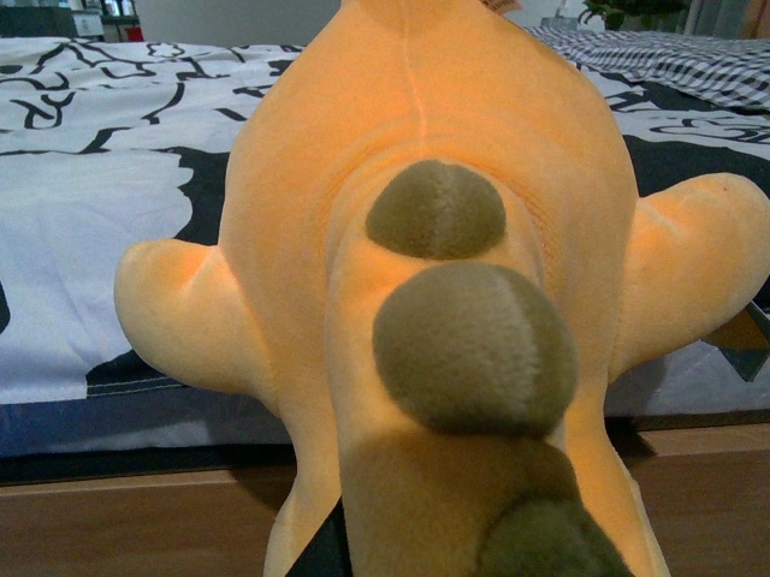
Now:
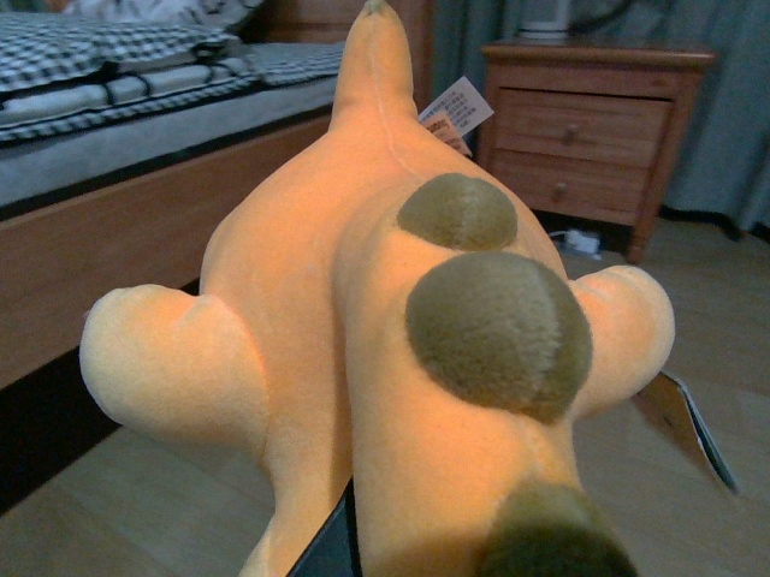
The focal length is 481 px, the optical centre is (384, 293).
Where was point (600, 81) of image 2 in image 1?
hidden
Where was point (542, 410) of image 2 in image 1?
on the gripper
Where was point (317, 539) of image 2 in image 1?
on the gripper
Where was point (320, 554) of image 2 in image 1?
on the gripper
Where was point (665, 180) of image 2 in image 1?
hidden
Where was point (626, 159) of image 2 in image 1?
hidden
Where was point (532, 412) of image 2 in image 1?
on the gripper
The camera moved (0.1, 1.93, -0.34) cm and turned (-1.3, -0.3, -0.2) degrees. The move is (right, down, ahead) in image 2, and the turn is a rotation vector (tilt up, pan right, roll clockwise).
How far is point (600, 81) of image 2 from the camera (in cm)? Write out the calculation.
Same point in image 1: hidden, so can't triangulate
Depth ≈ 118.3 cm
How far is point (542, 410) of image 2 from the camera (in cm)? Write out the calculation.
Same point in image 1: it moves with the camera, so can't triangulate
Depth ≈ 6.1 cm
